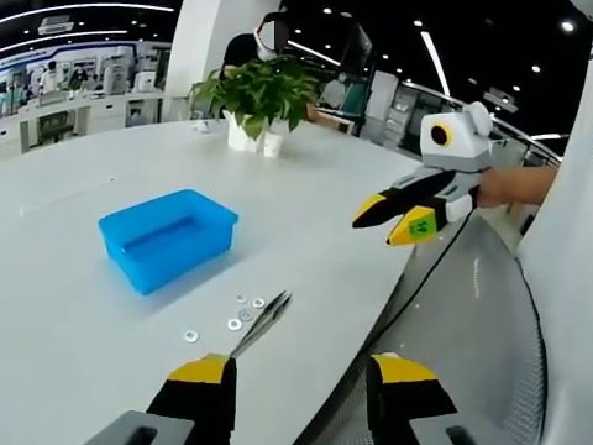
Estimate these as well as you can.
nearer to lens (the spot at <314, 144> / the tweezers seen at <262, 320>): The tweezers seen at <262, 320>
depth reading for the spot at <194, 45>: 101.1 inches
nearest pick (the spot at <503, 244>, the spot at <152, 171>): The spot at <503, 244>
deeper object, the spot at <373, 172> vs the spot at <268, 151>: The spot at <373, 172>
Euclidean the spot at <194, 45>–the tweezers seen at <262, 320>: 139.0 inches
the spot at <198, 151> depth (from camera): 29.5 inches
